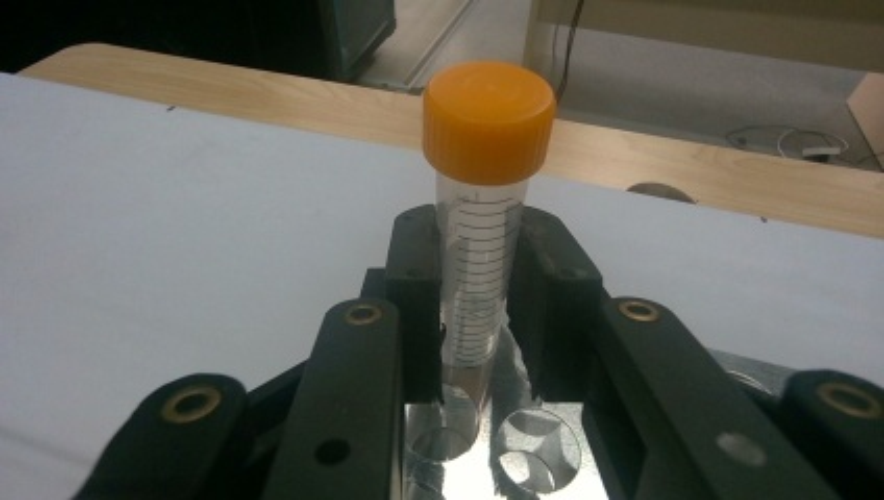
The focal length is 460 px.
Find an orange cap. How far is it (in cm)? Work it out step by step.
Location: (488, 101)
Edge pixels: (424, 123), (551, 123)
Size in pixels = 551 - 424 = 127 px
True size ≈ 1.8 cm
Distance from the camera = focal length · true size / size in pixels = 460 · 1.8 / 127 = 6.5 cm
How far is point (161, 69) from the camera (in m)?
0.408
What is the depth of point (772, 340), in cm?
21.0
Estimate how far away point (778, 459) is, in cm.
4.7
